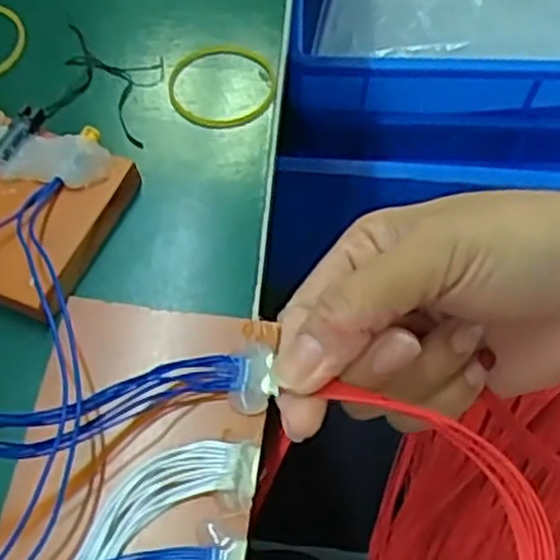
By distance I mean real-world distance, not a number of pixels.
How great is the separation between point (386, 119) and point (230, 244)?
0.484 meters

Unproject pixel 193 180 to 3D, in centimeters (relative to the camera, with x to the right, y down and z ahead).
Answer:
(-3.4, -3.9, 31.9)

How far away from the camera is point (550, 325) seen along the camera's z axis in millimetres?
268

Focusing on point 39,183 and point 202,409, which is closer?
point 202,409

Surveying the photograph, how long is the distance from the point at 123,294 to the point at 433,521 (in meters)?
0.180

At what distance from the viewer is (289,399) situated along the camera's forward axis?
25.0 centimetres

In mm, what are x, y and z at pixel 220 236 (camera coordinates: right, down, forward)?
(-23, -16, 305)

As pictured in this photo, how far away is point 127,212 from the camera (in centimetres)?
30.6

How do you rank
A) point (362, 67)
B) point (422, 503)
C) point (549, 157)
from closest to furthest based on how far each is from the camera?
point (422, 503) → point (362, 67) → point (549, 157)

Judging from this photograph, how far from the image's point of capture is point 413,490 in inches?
14.57

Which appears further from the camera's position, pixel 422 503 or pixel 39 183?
pixel 422 503

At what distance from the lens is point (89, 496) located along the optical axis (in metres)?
0.259

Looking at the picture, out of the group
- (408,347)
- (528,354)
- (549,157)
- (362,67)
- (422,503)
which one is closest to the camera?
(408,347)

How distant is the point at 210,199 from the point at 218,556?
0.143 meters

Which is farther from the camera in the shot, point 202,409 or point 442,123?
point 442,123

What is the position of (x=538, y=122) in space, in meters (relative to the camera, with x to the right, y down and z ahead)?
(0.234, -0.142, 0.739)

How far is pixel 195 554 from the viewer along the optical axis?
0.741 feet

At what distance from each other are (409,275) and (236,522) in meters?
0.091

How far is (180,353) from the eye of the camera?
10.40 inches

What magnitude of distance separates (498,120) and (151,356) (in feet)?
1.835

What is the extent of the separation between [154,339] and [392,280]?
3.22 inches

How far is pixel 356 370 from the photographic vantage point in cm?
25.6

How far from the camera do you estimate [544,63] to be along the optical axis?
0.683 m
